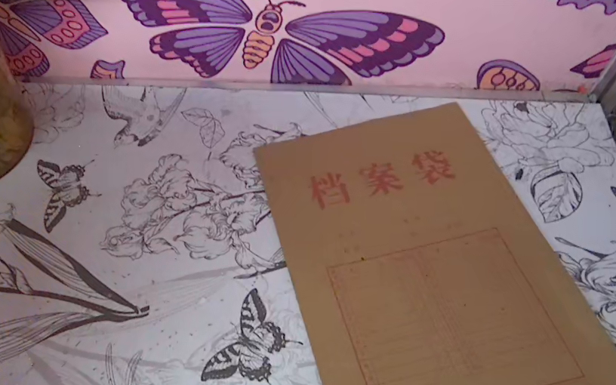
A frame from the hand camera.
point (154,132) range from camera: 579 mm
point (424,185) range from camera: 559 mm
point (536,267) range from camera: 517 mm
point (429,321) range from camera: 481 mm
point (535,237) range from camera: 535 mm
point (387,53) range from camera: 624 mm
